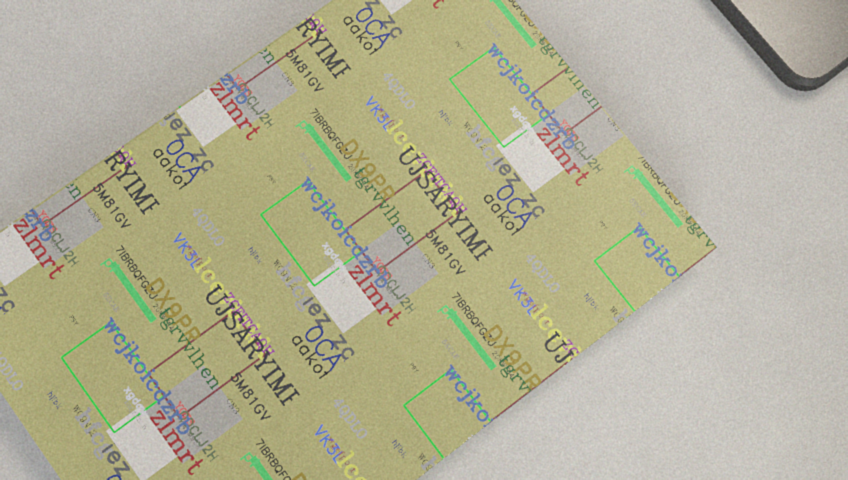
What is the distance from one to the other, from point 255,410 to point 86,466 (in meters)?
0.05

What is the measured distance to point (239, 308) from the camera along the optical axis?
365mm

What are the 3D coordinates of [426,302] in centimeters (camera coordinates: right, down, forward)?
(0.1, 1.8, 36.6)

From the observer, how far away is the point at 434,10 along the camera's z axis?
1.263 feet

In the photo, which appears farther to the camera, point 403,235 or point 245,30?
point 245,30

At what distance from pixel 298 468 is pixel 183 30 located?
0.14 meters

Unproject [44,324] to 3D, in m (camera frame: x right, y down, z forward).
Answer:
(-0.109, 0.024, 0.362)

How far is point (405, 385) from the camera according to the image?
1.184 feet

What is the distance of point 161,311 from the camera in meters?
0.36

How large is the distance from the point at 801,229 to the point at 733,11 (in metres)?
0.07

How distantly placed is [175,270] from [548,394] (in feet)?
0.38

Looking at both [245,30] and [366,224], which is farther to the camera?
[245,30]

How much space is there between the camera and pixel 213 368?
36.1 cm

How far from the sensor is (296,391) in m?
0.36

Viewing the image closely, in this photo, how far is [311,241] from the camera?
0.37 meters

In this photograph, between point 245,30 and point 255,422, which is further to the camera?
point 245,30

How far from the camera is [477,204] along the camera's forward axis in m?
0.37

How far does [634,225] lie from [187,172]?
0.13 meters

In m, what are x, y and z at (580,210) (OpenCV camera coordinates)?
(0.046, -0.009, 0.373)

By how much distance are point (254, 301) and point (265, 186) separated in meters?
0.03

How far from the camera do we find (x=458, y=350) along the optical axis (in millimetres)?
363
